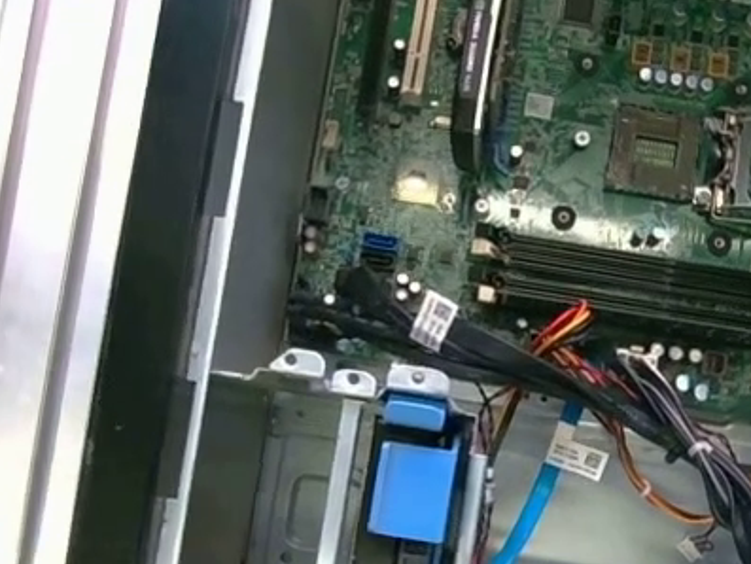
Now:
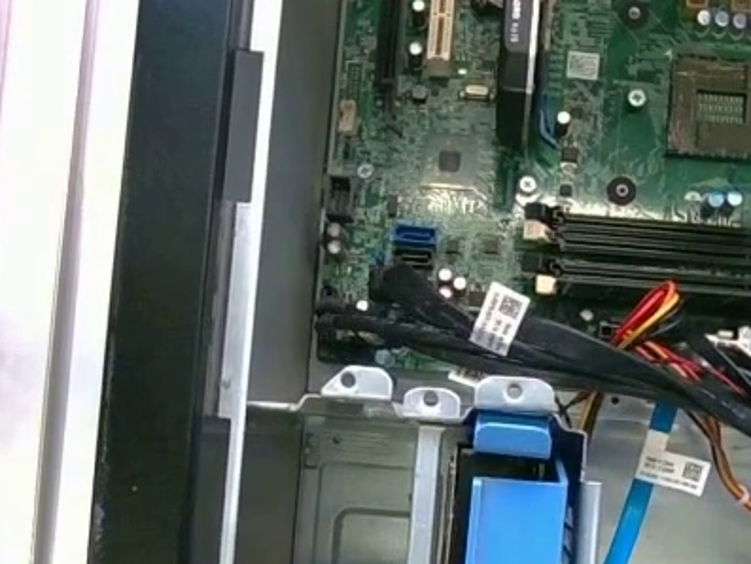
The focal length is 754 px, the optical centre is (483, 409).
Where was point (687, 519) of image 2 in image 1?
[599, 505]
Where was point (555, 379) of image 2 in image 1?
[479, 375]
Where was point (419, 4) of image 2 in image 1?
[399, 43]
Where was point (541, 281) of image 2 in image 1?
[483, 290]
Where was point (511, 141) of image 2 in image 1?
[469, 168]
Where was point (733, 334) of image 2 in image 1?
[644, 349]
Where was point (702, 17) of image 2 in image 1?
[644, 74]
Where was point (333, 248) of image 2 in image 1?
[309, 248]
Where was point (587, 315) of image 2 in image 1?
[522, 323]
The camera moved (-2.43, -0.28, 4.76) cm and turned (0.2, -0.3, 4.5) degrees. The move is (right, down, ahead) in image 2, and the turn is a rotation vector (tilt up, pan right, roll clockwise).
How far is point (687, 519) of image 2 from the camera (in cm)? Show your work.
Match in image 1: (599, 505)
Lens distortion: small
Without the rotation = (599, 505) rotated by (-0.2, 0.3, -4.5) degrees = (610, 498)
Parallax in x = 610 - 687 = -77 px
Pixels from centre = 610 - 483 = 127 px
Depth = (focal length × move right - pixels from centre × move ahead) / parallax = (754 × (-2.43) - 127 × 4.76) / (-77) = (-1832.22 - 604.52) / (-77) = -2436.74 / (-77) = 31.6 cm
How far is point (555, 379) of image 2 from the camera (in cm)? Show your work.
Match in image 1: (479, 375)
Lens distortion: small
Without the rotation = (479, 375) rotated by (-0.2, 0.3, -4.5) degrees = (480, 378)
Parallax in x = 480 - 555 = -75 px
Pixels from centre = 480 - 483 = -3 px
Depth = (focal length × move right - pixels from centre × move ahead) / parallax = (754 × (-2.43) - (-3) × 4.76) / (-75) = (-1832.22 - (-14.28)) / (-75) = -1817.94 / (-75) = 24.2 cm
